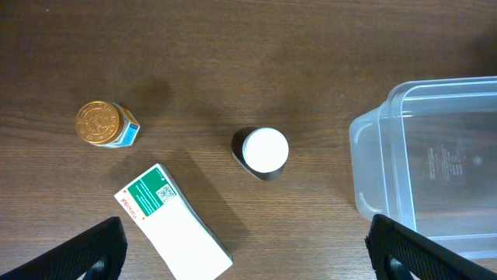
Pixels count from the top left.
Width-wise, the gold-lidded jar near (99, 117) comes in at 3.9 centimeters.
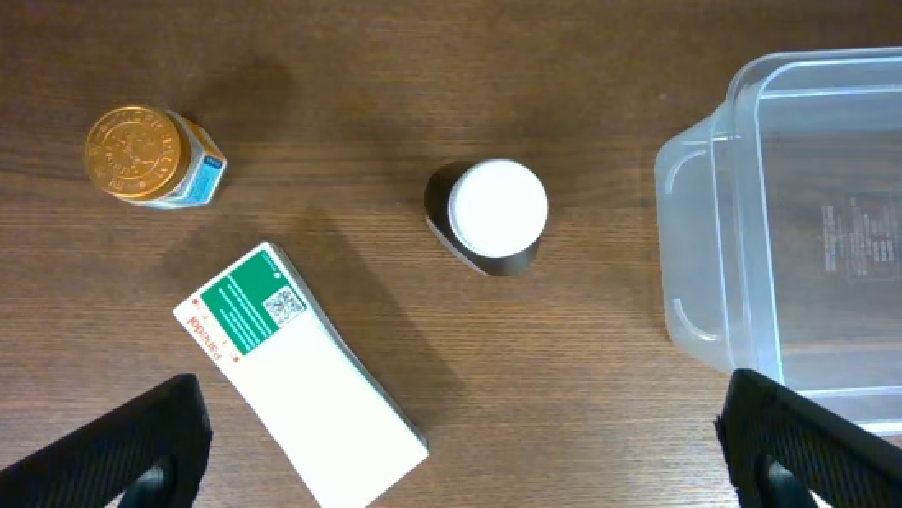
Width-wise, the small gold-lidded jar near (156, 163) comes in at 3.9 centimeters.
